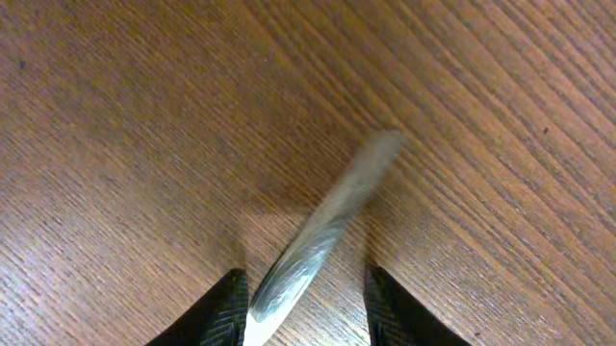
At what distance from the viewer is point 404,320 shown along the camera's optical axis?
0.205 feet

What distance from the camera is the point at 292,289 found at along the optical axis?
8.3 centimetres

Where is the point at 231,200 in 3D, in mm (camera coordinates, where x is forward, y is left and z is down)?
(81, 20, 7)

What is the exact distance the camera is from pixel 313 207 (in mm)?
80

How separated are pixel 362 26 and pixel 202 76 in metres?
0.040

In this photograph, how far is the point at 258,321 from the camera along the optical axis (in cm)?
8.5

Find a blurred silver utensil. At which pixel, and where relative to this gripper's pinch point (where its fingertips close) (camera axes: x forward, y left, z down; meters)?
(337, 206), offset (-0.016, -0.008, -0.025)

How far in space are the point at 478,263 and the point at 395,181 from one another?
0.032 meters

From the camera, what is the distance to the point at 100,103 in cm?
7.8

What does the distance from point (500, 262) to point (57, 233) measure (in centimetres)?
11.9

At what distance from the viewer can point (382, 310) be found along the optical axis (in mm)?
75

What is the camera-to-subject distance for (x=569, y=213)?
7.7 centimetres

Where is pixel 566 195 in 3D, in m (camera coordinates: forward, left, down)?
(0.077, -0.064, 0.005)

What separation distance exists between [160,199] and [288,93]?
0.043 metres

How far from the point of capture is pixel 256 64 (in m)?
0.075
